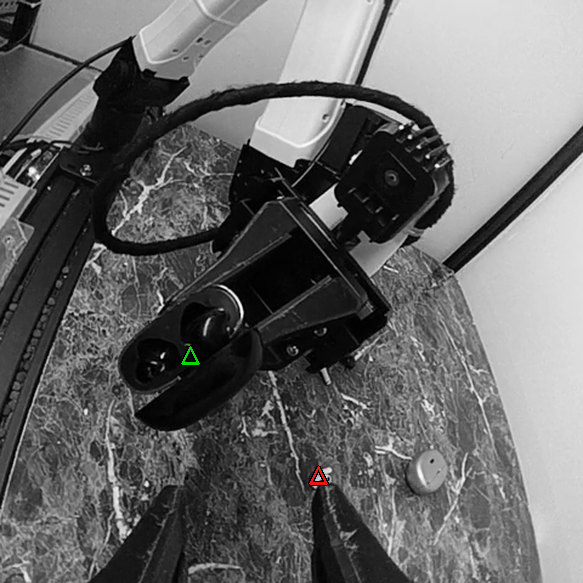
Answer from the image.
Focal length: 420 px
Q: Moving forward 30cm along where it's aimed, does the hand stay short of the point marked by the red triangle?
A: No
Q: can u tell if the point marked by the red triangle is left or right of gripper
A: For alignment with the point marked by the red triangle, the direction of travel is right.
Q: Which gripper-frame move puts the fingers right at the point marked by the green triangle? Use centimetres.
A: In the end effector's own frame, reaching the point marked by the green triangle takes a move of 2.1cm left, 0.4cm up and 6.1cm forward.
